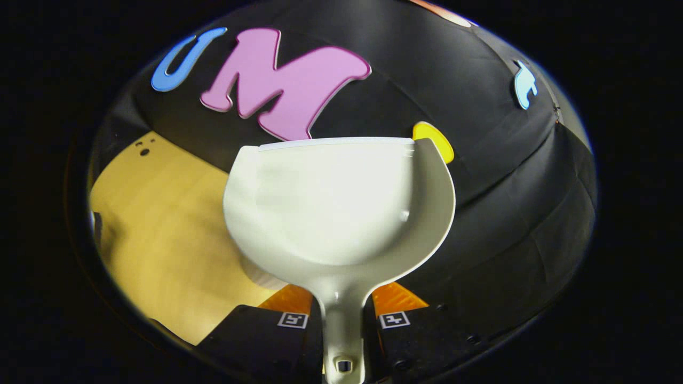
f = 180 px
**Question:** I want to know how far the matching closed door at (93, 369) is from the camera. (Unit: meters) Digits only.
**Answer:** no matching closed door in view

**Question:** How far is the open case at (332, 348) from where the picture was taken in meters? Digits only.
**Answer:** no open case in view

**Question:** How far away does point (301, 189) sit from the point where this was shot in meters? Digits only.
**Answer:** 0.161

